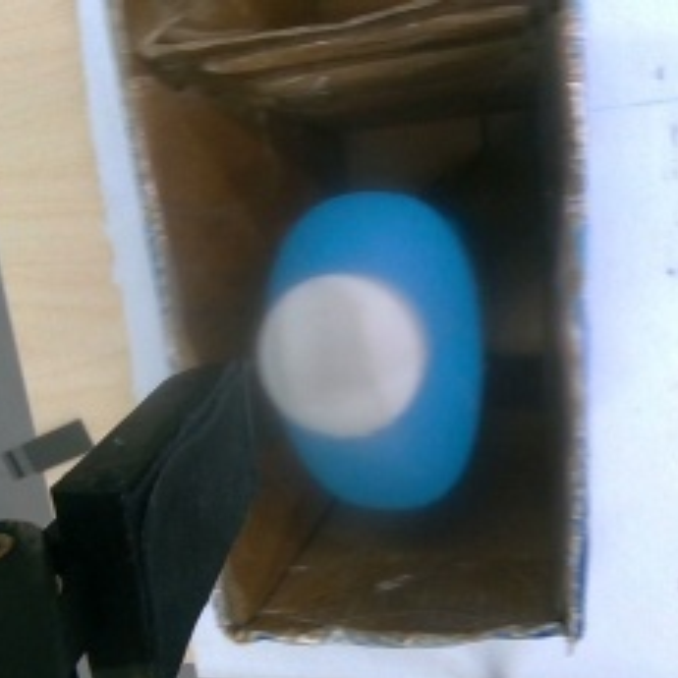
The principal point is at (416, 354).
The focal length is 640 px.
how far is the blue bulb from the camera along each axis (x right, y down, z forward)? give three numbers in centimetres. (-0.9, -0.4, 12.1)
